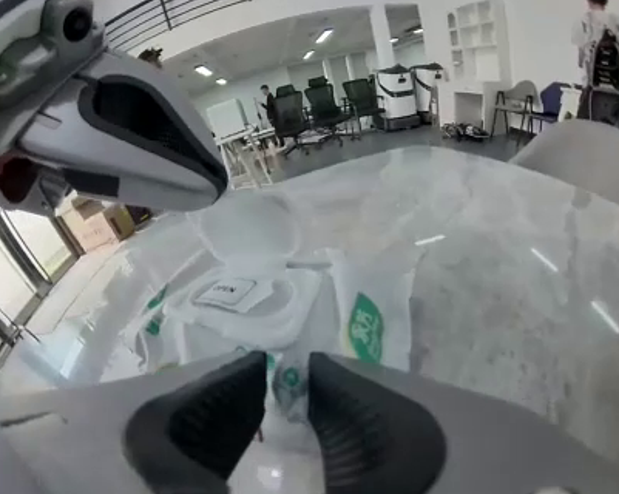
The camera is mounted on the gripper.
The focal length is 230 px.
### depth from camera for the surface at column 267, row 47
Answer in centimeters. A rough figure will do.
387 centimeters

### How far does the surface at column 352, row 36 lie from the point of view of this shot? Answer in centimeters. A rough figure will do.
380 centimeters

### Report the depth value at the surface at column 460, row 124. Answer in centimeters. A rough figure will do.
306 centimeters

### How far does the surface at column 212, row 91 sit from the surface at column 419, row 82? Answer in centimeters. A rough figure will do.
439 centimeters

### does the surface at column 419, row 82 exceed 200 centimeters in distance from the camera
yes

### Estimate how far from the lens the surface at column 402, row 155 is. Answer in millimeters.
439 millimeters

